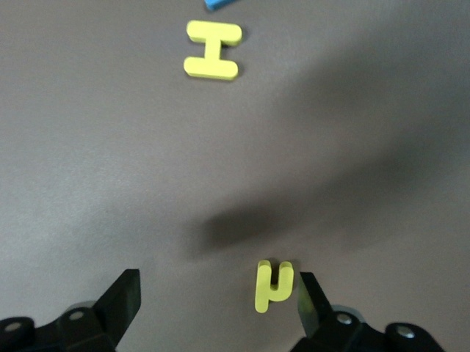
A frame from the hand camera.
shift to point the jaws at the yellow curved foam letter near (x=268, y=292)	3 centimeters to the right, then 1 centimeter down.
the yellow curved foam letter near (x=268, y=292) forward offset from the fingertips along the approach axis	2 centimeters.
